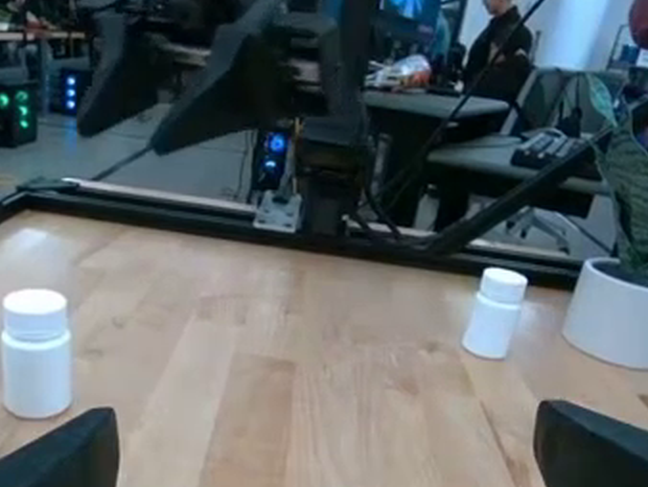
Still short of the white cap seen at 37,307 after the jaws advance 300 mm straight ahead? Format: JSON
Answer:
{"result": false}
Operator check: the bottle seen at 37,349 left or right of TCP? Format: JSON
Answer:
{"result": "left"}
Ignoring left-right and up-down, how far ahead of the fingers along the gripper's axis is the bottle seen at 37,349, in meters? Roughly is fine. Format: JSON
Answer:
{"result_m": 0.24}
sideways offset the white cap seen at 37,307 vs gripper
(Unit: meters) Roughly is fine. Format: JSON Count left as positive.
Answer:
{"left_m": 0.14}
